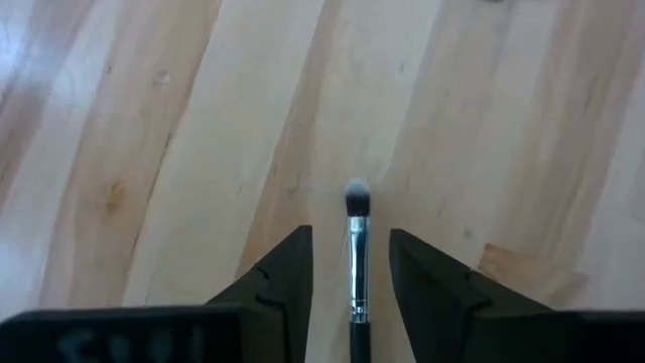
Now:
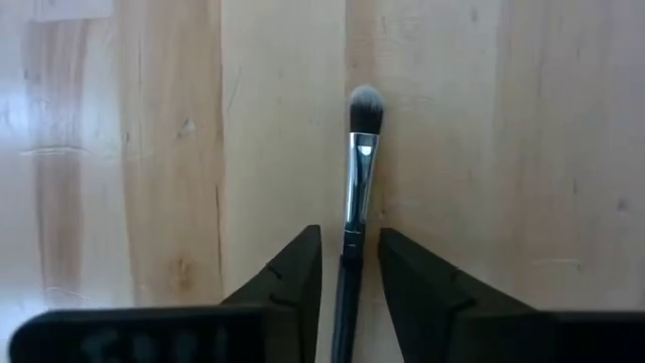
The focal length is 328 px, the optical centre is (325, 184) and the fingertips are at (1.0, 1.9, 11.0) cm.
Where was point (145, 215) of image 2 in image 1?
[99, 139]
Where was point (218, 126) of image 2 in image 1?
[188, 86]
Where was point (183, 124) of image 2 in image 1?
[160, 75]
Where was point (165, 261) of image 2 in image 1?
[100, 184]
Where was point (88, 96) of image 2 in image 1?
[86, 30]
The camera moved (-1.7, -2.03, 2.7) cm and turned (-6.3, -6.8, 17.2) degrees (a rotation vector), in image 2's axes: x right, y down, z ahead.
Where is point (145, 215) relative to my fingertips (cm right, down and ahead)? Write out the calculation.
In image 1: (99, 139)
Lens distortion: small
With the camera's turn undone = (99, 139) rotated by (6.3, 6.8, -17.2) degrees = (142, 166)
Disparity in y = 166 - 215 = -49 px
Pixels from centre = 166 - 184 = -18 px
Depth = (focal length * move down - pixels from centre * move ahead) / disparity = (328 * (-2.03) - (-18) * 2.7) / (-49) = (-665.84 - (-48.6)) / (-49) = -617.24 / (-49) = 12.6 cm
Right of the camera = (x - centre x) * depth / focal length = (145 - 325) * 12.6 / 328 = -6.9 cm
Down from the camera = (y - centre y) * depth / focal length = (215 - 184) * 12.6 / 328 = 1.2 cm
Offset = (right, down, depth) - fingertips = (-6.9, 1.2, 12.6) - (1.0, 1.9, 11.0) = (-7.9, -0.7, 1.6) cm
Between the fingers? no
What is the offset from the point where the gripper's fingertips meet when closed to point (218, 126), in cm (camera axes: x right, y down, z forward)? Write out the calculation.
In image 1: (188, 86)
Lens distortion: small
With the camera's turn undone = (188, 86) rotated by (6.3, 6.8, -17.2) degrees = (200, 91)
Disparity in y = 91 - 126 = -35 px
Pixels from centre = 91 - 184 = -93 px
Depth = (focal length * move down - pixels from centre * move ahead) / disparity = (328 * (-2.03) - (-93) * 2.7) / (-35) = (-665.84 - (-251.1)) / (-35) = -414.74 / (-35) = 11.8 cm
Right of the camera = (x - centre x) * depth / focal length = (218 - 325) * 11.8 / 328 = -3.8 cm
Down from the camera = (y - centre y) * depth / focal length = (126 - 184) * 11.8 / 328 = -2.1 cm
Offset = (right, down, depth) - fingertips = (-3.8, -2.1, 11.8) - (1.0, 1.9, 11.0) = (-4.8, -4.0, 0.8) cm
Between the fingers? no
